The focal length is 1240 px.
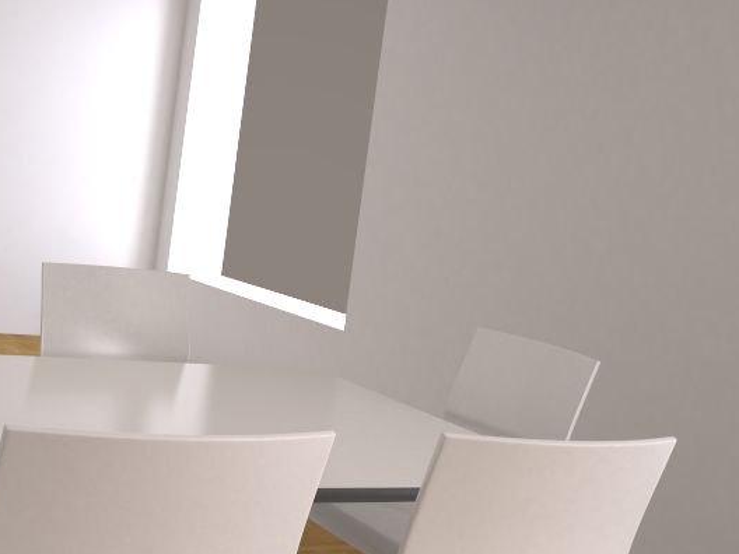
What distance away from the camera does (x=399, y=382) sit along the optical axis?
19.3 ft

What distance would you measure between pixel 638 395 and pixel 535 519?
106 inches

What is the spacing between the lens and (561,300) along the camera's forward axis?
4.97 meters

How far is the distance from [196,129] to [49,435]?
6.88 m

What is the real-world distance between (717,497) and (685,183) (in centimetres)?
109

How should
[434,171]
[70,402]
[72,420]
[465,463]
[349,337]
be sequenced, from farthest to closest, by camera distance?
1. [349,337]
2. [434,171]
3. [70,402]
4. [72,420]
5. [465,463]

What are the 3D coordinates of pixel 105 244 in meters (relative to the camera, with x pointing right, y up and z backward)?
(-1.78, 0.22, -8.25)

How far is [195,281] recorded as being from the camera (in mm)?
7882

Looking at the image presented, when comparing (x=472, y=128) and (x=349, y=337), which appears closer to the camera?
(x=472, y=128)

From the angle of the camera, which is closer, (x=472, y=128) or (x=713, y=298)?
(x=713, y=298)

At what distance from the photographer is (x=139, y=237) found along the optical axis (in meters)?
8.37

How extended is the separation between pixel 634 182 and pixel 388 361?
1736 millimetres

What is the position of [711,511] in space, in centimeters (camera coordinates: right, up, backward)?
(114, -78, -428)

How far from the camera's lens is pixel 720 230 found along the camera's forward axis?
433 cm

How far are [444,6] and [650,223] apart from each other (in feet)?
5.67

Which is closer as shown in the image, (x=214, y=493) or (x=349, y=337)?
(x=214, y=493)

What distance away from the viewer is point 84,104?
804 cm

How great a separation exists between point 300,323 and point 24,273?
7.52 ft

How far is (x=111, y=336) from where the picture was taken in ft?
12.0

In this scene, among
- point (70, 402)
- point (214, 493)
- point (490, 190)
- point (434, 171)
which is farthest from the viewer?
point (434, 171)

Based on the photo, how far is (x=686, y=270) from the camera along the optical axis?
14.6ft

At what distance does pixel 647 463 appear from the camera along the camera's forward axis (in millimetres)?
2071

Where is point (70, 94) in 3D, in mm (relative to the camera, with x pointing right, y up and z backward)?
(-1956, 1196, -7982)
